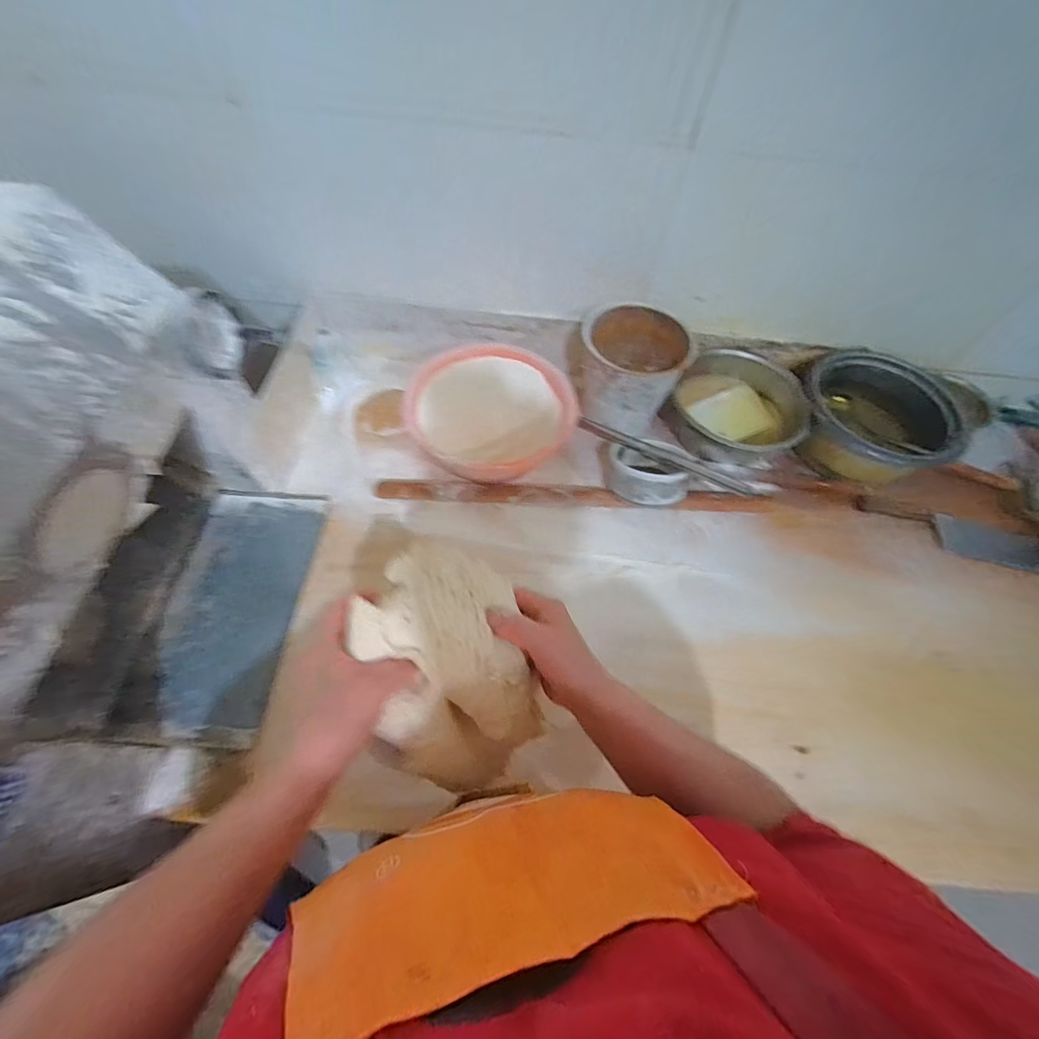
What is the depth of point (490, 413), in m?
0.68
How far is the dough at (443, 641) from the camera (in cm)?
38.9
